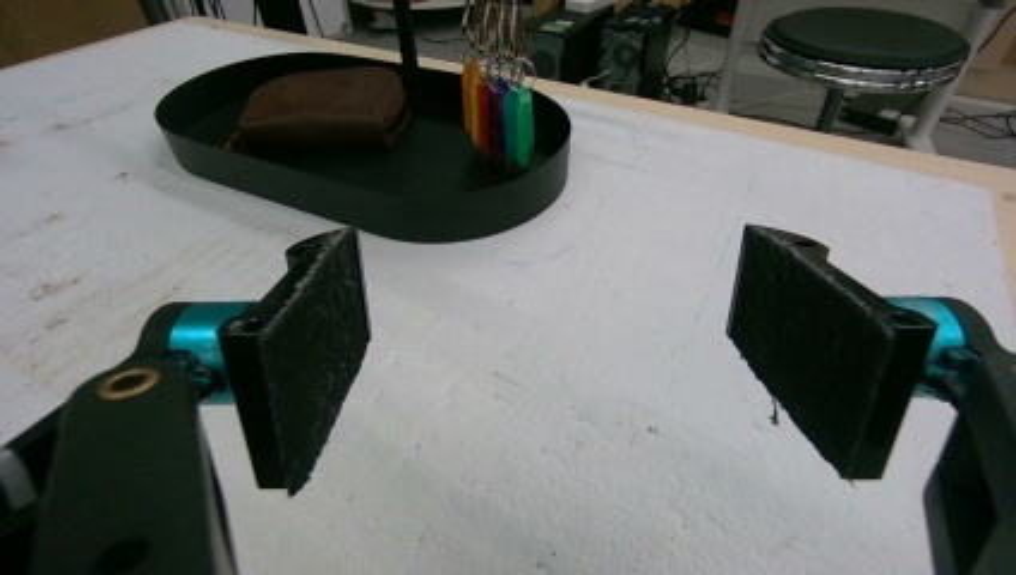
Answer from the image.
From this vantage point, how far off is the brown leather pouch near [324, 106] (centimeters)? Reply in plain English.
From the lens, the brown leather pouch near [324, 106] is about 34.8 centimeters away.
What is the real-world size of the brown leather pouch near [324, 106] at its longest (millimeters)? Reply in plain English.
The longest side of the brown leather pouch near [324, 106] is approximately 107 millimeters.
